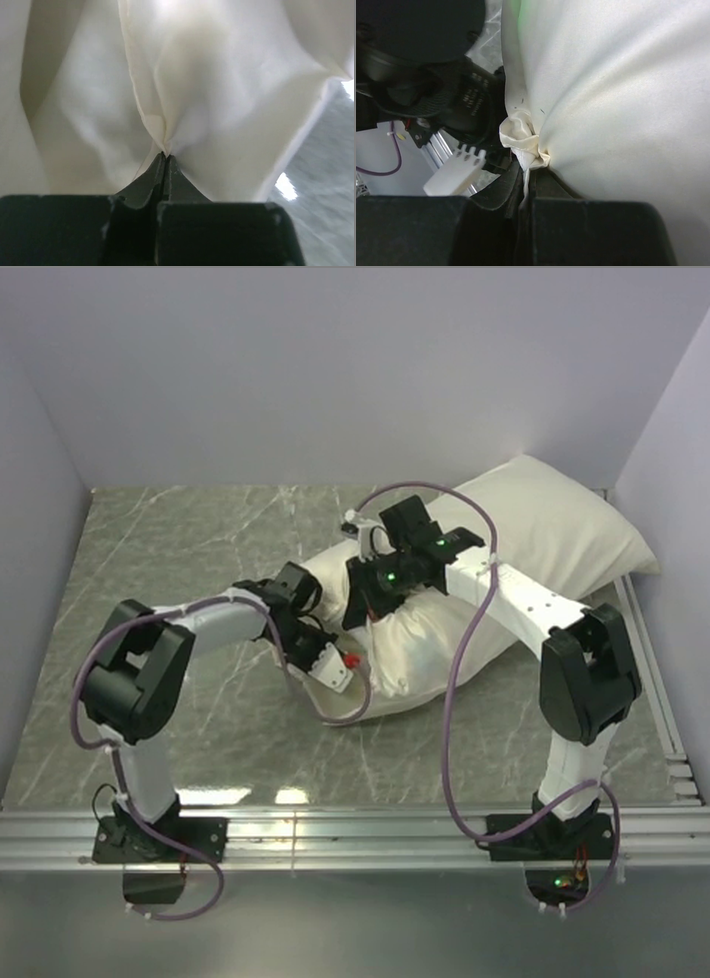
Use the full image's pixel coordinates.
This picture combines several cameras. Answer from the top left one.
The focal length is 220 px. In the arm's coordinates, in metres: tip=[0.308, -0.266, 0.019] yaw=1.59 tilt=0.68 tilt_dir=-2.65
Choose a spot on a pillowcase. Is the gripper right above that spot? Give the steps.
Pillowcase: at (221, 83)
Going straight down, the gripper lands at: (169, 158)
Gap right in the picture ≈ 0.033 m
Gap up in the picture ≈ 0.051 m
Picture right, in the arm's axes = (cos(yaw), sin(yaw)) = (cos(1.59), sin(1.59)) = (-0.019, 1.000)
Picture up, in the arm's axes = (-sin(yaw), cos(yaw)) = (-1.000, -0.019)
Move = gap right × picture right + gap up × picture up = 0.033 × (-0.019, 1.000) + 0.051 × (-1.000, -0.019) = (-0.052, 0.032) m
Target = tip + move = (0.308, -0.266) + (-0.052, 0.032) = (0.256, -0.234) m
Length of the move = √((-0.052)² + 0.032²) = 0.061 m
Lined up (within 0.02 m)? 0.061 ≥ 0.02, so no
